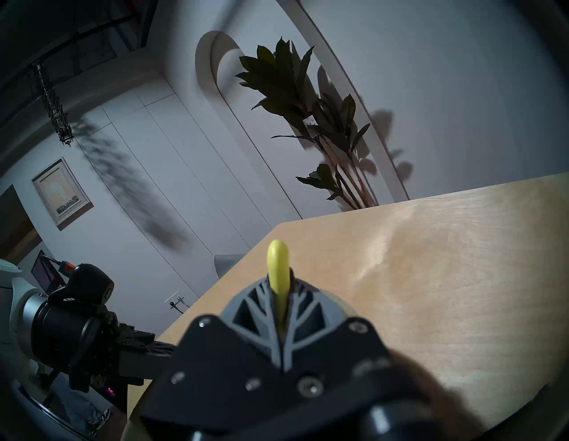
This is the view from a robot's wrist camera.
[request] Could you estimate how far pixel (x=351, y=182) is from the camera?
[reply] approx. 1440mm
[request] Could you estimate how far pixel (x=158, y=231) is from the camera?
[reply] approx. 2127mm
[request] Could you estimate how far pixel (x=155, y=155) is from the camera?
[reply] approx. 2166mm
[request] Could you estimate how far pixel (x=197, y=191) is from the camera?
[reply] approx. 2372mm
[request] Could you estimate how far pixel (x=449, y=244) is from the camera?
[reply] approx. 243mm
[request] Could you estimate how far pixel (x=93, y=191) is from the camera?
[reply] approx. 1830mm
